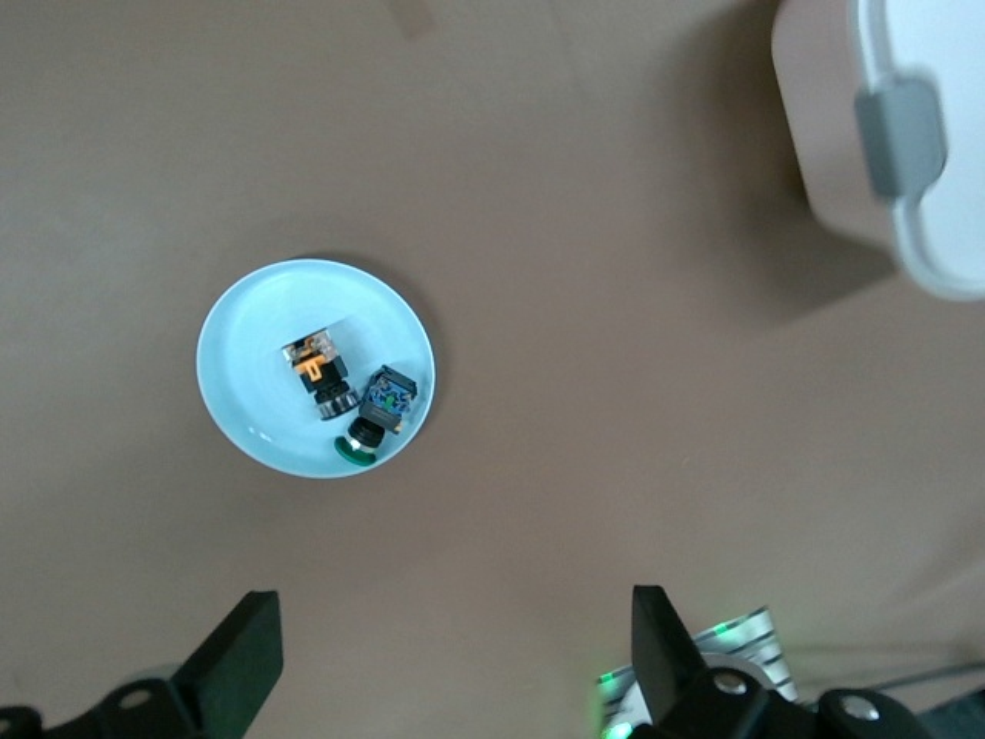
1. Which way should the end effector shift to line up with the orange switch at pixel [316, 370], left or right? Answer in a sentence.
To reach the orange switch at pixel [316, 370], the hand has to go left.
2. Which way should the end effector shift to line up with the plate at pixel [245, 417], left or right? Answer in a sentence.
To reach the plate at pixel [245, 417], the hand has to go left.
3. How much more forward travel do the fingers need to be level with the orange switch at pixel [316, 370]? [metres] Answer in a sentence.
The remaining forward travel before the fingers are even with the orange switch at pixel [316, 370] is 0.288 metres.
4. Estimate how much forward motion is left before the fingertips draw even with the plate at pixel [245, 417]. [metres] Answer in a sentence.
The forward distance from the fingertips along the gripper's axis to the plate at pixel [245, 417] is 0.329 metres.
